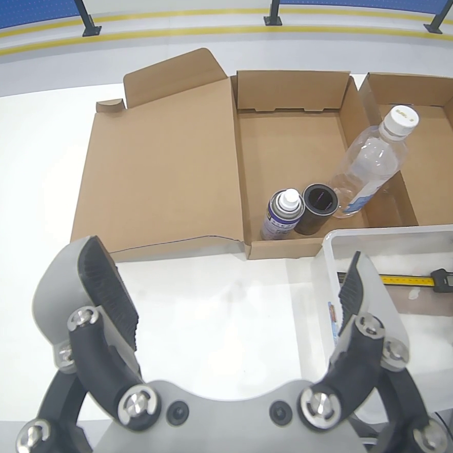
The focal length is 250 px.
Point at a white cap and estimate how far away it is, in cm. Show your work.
Pixel: (401, 120)
Edges: (390, 133), (411, 108)
Size in pixels = √((411 - 390)² + (133 - 108)²) = 33 px
True size ≈ 3.2 cm
Distance from the camera = focal length · true size / size in pixels = 250 · 3.2 / 33 = 24.2 cm
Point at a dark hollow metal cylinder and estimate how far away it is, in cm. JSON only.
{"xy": [321, 203], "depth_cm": 34.1}
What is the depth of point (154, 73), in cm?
42.0
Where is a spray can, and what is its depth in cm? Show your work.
Pixel: (285, 211)
Edges: (267, 210), (299, 220)
Size in pixels = √((299 - 267)² + (220 - 210)²) = 34 px
True size ≈ 4.1 cm
Distance from the camera = focal length · true size / size in pixels = 250 · 4.1 / 34 = 30.1 cm
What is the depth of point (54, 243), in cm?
38.0
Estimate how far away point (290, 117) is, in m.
0.470
